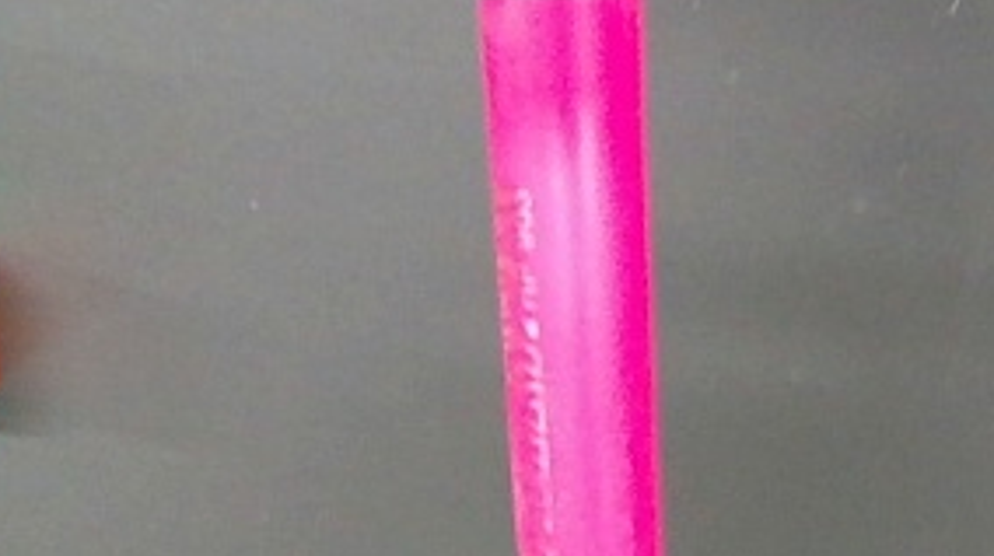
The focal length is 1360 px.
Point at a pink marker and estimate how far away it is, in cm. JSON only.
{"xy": [558, 8], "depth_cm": 12.3}
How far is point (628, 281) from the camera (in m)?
0.13
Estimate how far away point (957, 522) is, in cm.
51.1
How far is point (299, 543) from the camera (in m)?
0.52
